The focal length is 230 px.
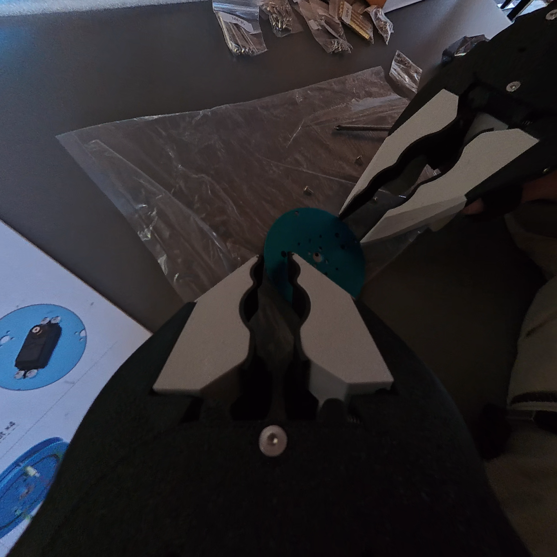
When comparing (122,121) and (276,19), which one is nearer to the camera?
(122,121)

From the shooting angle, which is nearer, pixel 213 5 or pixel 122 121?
pixel 122 121

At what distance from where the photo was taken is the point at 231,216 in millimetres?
162

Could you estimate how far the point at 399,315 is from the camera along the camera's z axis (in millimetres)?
185

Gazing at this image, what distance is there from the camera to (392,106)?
251mm

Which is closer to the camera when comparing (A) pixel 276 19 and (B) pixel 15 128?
(B) pixel 15 128

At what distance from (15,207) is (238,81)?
0.180 m

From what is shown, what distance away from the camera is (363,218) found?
0.654 feet

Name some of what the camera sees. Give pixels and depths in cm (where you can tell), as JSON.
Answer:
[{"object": "teal disc", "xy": [328, 256], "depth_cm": 17.3}, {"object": "clear plastic bag", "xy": [211, 168]}, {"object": "table", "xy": [90, 75], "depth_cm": 15.6}, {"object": "printed sheet", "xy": [60, 271], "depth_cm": 12.3}]

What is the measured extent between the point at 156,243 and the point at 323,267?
0.364 ft

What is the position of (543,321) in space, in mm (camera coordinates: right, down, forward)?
(231, 38, 204)

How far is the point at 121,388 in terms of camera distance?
6.3cm

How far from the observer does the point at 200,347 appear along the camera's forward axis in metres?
0.075

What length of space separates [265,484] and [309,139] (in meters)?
0.227

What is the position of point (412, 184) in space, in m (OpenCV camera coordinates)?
(0.117, -0.082, 0.204)

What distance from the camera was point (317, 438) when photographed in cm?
5.0

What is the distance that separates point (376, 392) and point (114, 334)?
0.421 ft

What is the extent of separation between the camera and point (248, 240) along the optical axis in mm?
161
